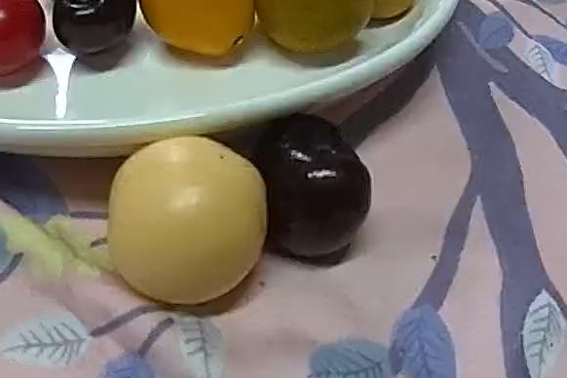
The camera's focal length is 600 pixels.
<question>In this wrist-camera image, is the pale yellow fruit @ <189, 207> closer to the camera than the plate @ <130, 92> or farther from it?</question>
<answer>Closer.</answer>
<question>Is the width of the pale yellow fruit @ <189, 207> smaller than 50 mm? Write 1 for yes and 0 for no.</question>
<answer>1</answer>
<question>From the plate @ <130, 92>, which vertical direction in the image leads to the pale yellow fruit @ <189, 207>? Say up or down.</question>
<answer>Down.</answer>
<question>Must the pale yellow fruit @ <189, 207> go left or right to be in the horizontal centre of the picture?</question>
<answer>Right.</answer>
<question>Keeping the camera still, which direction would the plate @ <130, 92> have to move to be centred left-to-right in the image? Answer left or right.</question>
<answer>Right.</answer>
